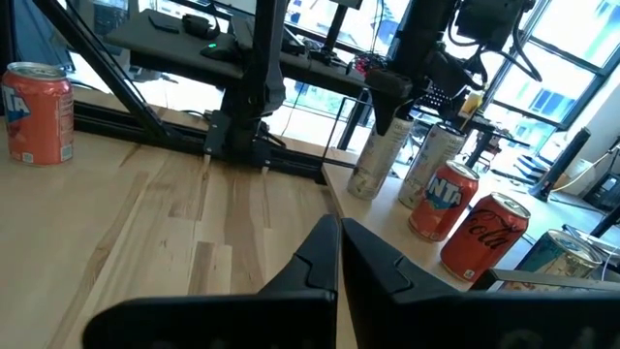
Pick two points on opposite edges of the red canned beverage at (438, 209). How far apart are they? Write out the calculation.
Real size ≈ 12.6 cm
Edges: (422, 236), (465, 165)
Size in pixels = sqrt((465 - 422)^2 + (236 - 165)^2) = 83 px
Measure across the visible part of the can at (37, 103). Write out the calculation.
Real size ≈ 12.8 cm
Edges: (37, 63), (37, 164)
Size in pixels = 164 - 63 = 101 px
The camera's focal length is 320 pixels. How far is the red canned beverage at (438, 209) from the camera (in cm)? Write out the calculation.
Distance = focal length * real size / size in pixels = 320 * 12.6 / 83 = 48.6 cm
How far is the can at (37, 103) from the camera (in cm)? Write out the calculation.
Distance = focal length * real size / size in pixels = 320 * 12.8 / 101 = 40.6 cm
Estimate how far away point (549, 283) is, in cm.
24.2
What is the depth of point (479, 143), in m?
3.08
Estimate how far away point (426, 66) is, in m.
0.44
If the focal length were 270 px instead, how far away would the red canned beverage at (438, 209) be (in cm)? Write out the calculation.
Distance = focal length * real size / size in pixels = 270 * 12.6 / 83 = 41.0 cm
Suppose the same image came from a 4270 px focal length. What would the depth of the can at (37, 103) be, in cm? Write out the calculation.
Distance = focal length * real size / size in pixels = 4270 * 12.8 / 101 = 541.1 cm
